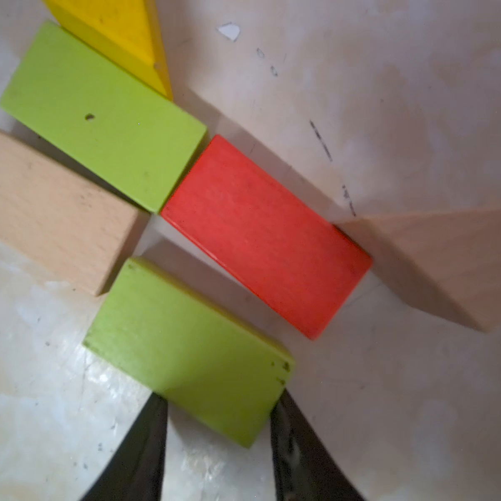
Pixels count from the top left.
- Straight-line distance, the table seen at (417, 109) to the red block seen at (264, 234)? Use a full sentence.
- The distance of the table from the red block seen at (264, 234) is about 7.0 cm.
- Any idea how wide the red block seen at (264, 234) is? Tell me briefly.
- The red block seen at (264, 234) is roughly 3.0 cm across.
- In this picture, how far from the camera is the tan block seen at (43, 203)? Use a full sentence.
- The depth at the tan block seen at (43, 203) is 9.0 cm.
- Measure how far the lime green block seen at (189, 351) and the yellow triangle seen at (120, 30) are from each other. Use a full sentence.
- The actual distance between the lime green block seen at (189, 351) and the yellow triangle seen at (120, 30) is close to 8.6 cm.
